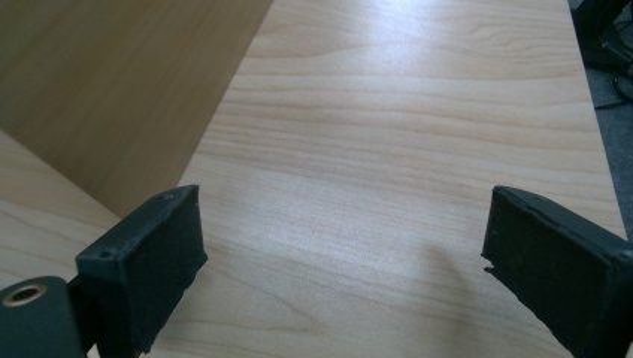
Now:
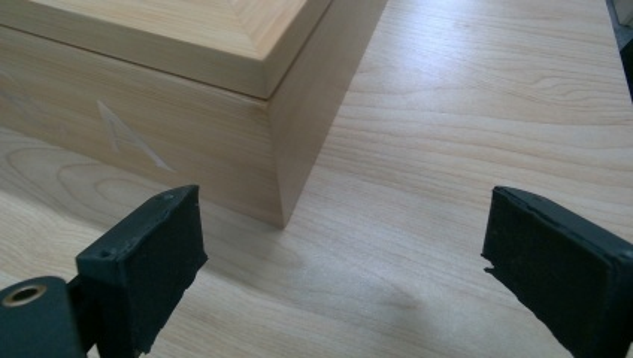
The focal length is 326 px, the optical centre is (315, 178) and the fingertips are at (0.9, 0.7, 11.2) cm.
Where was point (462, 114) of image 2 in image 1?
[385, 75]
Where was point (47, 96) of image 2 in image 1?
out of view
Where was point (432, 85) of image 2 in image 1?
[349, 43]
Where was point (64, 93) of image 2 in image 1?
out of view
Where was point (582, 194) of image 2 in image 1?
[524, 163]
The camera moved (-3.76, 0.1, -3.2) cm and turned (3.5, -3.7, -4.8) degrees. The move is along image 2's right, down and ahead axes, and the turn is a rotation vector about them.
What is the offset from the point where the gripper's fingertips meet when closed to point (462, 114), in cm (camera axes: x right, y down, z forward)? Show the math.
In image 1: (385, 75)
Lens distortion: small
With the camera's turn undone = (385, 75) rotated by (-3.5, 3.7, 4.8) degrees = (414, 102)
Disparity in x = 414 − 462 = -48 px
Pixels from centre = 414 − 315 = 99 px
Depth = (focal length × move right − pixels from centre × move ahead) ÷ disparity = (326 × (-3.76) − 99 × (-3.2)) ÷ (-48) = (-1225.76 − (-316.8)) ÷ (-48) = -908.96 ÷ (-48) = 18.9 cm
Right of the camera = (x − centre x) × depth ÷ focal length = (462 − 315) × 18.9 ÷ 326 = 8.5 cm
Down from the camera = (y − centre y) × depth ÷ focal length = (114 − 178) × 18.9 ÷ 326 = -3.7 cm
Offset = (right, down, depth) − fingertips = (8.5, -3.7, 18.9) − (0.9, 0.7, 11.2) = (7.6, -4.4, 7.7) cm
Between the fingers? no
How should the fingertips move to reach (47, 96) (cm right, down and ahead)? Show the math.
In image 1: out of view, so can't triangulate
Depth by eye ≈ 13.0 cm
Right of the camera ≈ -10.9 cm
Down from the camera ≈ -3.3 cm
Offset = (right, down, depth) − fingertips = (-10.9, -3.3, 13.0) − (0.9, 0.7, 11.2) = (-11.8, -4.0, 1.8) cm
Between the fingers? no
